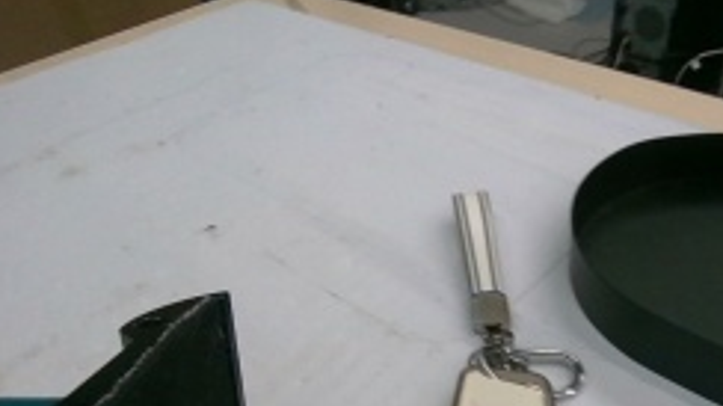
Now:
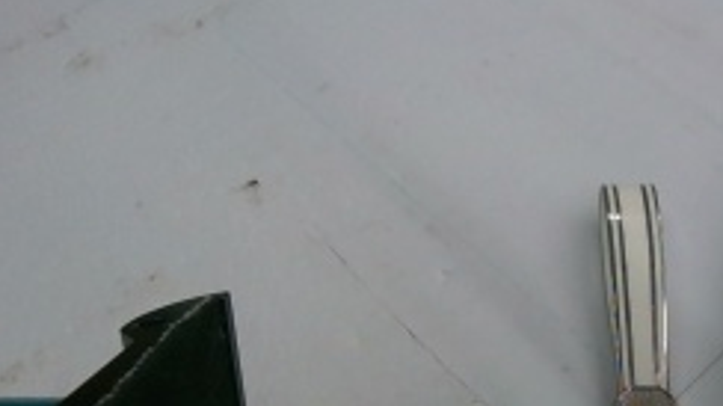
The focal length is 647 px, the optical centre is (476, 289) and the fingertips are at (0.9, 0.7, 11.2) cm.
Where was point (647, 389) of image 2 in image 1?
[489, 292]
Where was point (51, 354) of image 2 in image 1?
[64, 338]
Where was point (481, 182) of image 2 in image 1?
[374, 210]
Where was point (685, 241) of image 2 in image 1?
[512, 227]
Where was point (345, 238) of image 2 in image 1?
[281, 250]
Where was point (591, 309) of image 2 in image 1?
[452, 266]
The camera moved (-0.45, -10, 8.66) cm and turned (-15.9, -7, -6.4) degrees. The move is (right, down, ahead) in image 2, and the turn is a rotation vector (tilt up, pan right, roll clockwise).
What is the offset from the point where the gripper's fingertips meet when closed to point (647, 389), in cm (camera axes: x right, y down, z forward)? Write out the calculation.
Match in image 1: (489, 292)
Lens distortion: small
Corrected for the turn = (489, 292) rotated by (15.9, 7, 6.4) degrees = (581, 113)
Disparity in y = 113 − 389 = -276 px
Pixels from centre = 113 − 289 = -176 px
Depth = (focal length × move down − pixels from centre × move ahead) ÷ disparity = (647 × (-10) − (-176) × 8.66) ÷ (-276) = (-6470 − (-1524.16)) ÷ (-276) = -4945.84 ÷ (-276) = 17.9 cm
Right of the camera = (x − centre x) × depth ÷ focal length = (647 − 476) × 17.9 ÷ 647 = 4.7 cm
Down from the camera = (y − centre y) × depth ÷ focal length = (389 − 289) × 17.9 ÷ 647 = 2.8 cm
From the fingertips = (right, down, depth) − fingertips = (4.7, 2.8, 17.9) − (0.9, 0.7, 11.2) = (3.8, 2.1, 6.7) cm
Would the fingertips close on that exact spot? no
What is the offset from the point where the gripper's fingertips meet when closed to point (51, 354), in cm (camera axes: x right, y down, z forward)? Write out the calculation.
Match in image 1: (64, 338)
Lens distortion: small
Corrected for the turn = (64, 338) rotated by (15.9, 7, 6.4) degrees = (166, 119)
Disparity in y = 119 − 354 = -235 px
Pixels from centre = 119 − 289 = -170 px
Depth = (focal length × move down − pixels from centre × move ahead) ÷ disparity = (647 × (-10) − (-170) × 8.66) ÷ (-235) = (-6470 − (-1472.2)) ÷ (-235) = -4997.8 ÷ (-235) = 21.3 cm
Right of the camera = (x − centre x) × depth ÷ focal length = (51 − 476) × 21.3 ÷ 647 = -14.0 cm
Down from the camera = (y − centre y) × depth ÷ focal length = (354 − 289) × 21.3 ÷ 647 = 2.1 cm
From the fingertips = (right, down, depth) − fingertips = (-14.0, 2.1, 21.3) − (0.9, 0.7, 11.2) = (-14.9, 1.4, 10.1) cm
Would the fingertips close on that exact spot? no
